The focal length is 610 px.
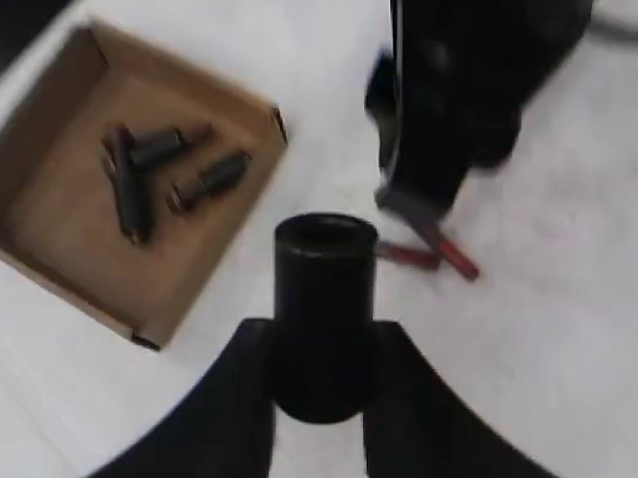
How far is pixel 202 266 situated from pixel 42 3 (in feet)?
0.89

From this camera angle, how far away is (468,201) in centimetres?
36.6

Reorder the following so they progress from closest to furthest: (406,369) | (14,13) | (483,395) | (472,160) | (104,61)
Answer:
(406,369)
(472,160)
(483,395)
(104,61)
(14,13)

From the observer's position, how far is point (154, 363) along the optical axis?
0.36 m

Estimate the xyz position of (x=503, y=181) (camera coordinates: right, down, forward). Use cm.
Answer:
(11.0, -3.5, 36.6)

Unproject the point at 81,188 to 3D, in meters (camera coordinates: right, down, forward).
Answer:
(-0.159, -0.034, 0.409)

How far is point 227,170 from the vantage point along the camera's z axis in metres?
0.38

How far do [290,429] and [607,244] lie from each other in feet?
0.67

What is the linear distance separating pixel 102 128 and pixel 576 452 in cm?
35.0

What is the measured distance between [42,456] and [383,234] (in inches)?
9.16

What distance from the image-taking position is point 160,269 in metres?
0.38

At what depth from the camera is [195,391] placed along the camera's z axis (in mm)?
89

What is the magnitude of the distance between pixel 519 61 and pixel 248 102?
20.8cm

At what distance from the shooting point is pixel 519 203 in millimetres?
360

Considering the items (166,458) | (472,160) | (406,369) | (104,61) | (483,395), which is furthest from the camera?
(104,61)

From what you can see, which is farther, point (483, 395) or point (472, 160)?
point (483, 395)

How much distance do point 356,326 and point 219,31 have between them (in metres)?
0.38

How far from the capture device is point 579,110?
0.37 metres

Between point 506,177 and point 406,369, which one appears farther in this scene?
point 506,177

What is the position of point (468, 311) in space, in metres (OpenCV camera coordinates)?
(0.084, 0.040, 0.346)

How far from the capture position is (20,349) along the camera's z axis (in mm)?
381

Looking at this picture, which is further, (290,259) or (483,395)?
(483,395)

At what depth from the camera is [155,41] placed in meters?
0.44
